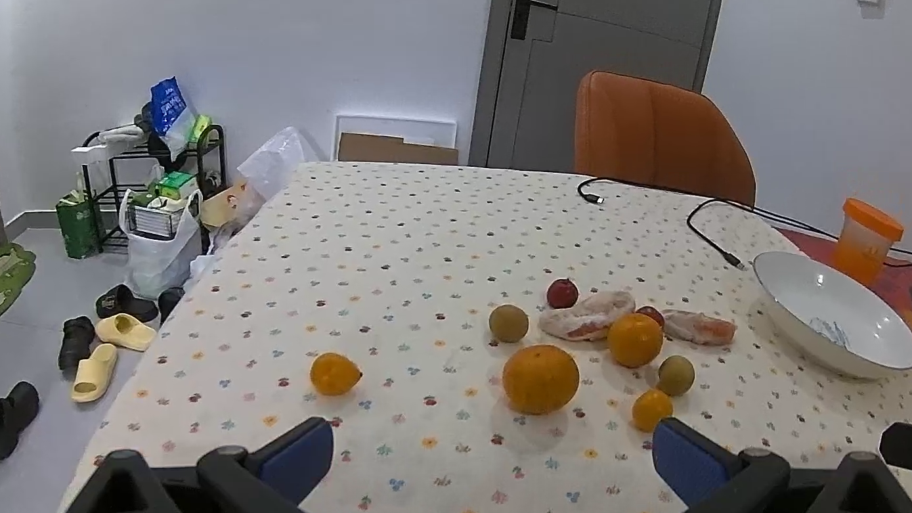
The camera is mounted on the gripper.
* **more distant: the white bowl @ (848, 357) or the bench @ (394, 236):** the bench
* **the orange-lidded jar @ (866, 238) distance from the large orange @ (540, 379):** 56 centimeters
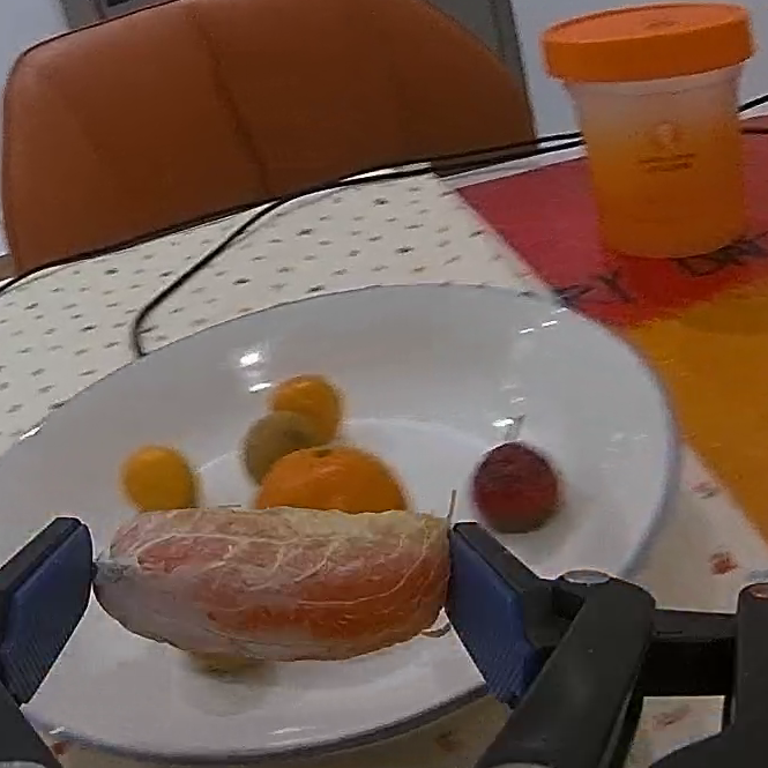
* **more distant: the peeled pink grapefruit segment @ (274, 582) or the small red fruit @ (514, 484):** the small red fruit
* **the orange-lidded jar @ (656, 122) distance from the plate @ (569, 377):** 16 centimeters
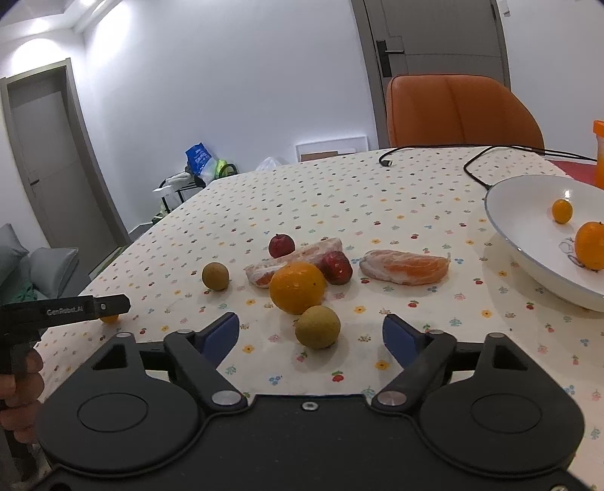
* **more distant: the dark red fruit @ (337, 267) or the orange chair @ (462, 111):** the orange chair
* **the orange chair @ (462, 111) distance from the brown-green fruit @ (317, 326):** 69 centimeters
